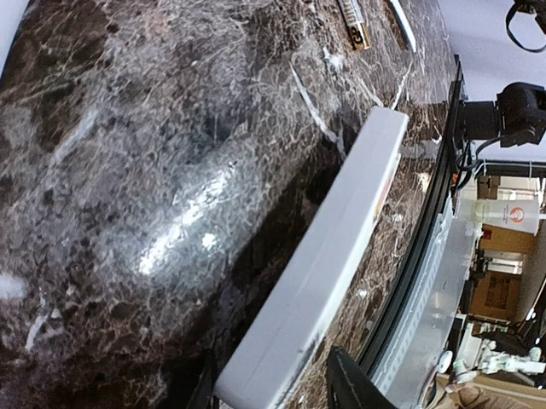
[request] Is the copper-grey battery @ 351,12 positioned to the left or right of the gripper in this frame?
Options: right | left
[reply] right
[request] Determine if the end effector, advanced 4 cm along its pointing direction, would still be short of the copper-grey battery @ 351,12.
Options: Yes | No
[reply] Yes
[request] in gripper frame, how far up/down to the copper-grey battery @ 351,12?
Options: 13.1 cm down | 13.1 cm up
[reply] 13.1 cm up
